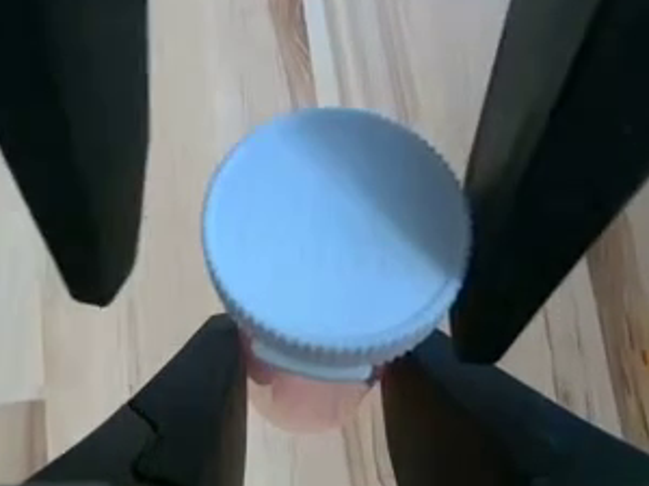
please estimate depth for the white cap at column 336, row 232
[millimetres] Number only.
69

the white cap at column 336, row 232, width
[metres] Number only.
0.027

